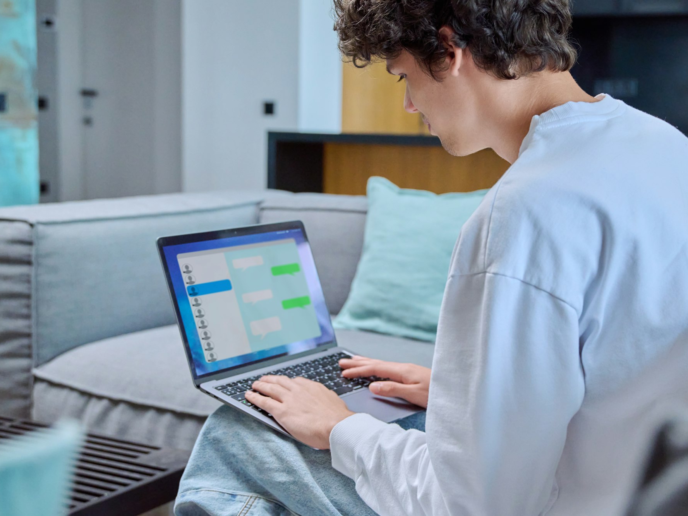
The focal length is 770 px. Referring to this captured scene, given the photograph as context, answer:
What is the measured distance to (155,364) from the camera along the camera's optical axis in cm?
163

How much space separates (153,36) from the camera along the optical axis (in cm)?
566

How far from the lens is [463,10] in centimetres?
78

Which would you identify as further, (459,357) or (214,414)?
(214,414)

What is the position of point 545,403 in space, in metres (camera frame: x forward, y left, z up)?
(0.67, -0.17, -0.13)

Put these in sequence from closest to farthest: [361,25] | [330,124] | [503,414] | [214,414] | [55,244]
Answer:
[503,414] → [361,25] → [214,414] → [55,244] → [330,124]

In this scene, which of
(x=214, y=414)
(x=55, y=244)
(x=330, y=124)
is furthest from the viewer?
(x=330, y=124)

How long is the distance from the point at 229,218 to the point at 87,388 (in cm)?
68

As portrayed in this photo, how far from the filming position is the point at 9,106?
11.6 feet

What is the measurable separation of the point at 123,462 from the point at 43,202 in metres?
4.99

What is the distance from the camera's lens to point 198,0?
16.2 ft

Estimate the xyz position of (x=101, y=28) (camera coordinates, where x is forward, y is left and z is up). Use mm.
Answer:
(5944, 1865, 1764)

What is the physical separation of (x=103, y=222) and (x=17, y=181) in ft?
6.83

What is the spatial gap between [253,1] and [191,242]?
389 centimetres

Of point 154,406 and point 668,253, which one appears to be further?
point 154,406

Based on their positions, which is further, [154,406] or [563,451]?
[154,406]

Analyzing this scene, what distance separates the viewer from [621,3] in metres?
4.28

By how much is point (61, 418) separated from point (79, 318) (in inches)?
9.4

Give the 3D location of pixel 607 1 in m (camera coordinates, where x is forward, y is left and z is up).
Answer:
(4.29, -1.47, 1.43)

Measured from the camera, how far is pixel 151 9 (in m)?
5.62

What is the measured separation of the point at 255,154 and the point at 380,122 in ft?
2.71

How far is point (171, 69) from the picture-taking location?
5.55 metres

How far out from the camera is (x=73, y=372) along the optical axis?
1688mm
